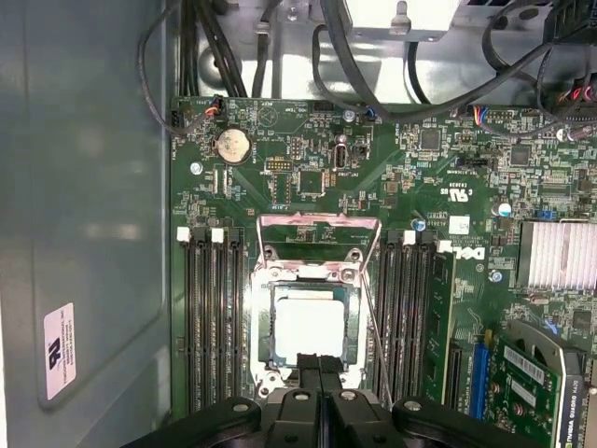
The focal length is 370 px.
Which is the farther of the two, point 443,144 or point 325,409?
point 443,144

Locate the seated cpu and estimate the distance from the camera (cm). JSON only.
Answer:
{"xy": [311, 324], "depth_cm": 23.7}

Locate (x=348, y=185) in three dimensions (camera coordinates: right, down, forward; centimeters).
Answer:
(3.2, -2.8, 23.7)

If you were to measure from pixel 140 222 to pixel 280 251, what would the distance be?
0.284ft

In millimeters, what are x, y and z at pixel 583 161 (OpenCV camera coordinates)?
(185, -43, 236)

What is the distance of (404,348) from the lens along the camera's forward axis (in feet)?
0.811

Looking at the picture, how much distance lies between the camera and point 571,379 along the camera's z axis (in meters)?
0.177

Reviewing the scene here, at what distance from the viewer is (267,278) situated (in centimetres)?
23.9

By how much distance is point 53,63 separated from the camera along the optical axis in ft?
0.411

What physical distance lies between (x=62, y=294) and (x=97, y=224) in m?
0.035

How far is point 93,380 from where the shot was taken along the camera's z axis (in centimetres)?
15.7

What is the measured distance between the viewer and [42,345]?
0.123m

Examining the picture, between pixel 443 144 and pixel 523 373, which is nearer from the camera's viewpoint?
pixel 523 373

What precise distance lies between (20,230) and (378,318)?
20.0cm

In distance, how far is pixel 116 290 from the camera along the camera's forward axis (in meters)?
0.174

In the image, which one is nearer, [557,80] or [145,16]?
[145,16]

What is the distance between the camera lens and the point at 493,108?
233mm

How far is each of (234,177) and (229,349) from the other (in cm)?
11.4
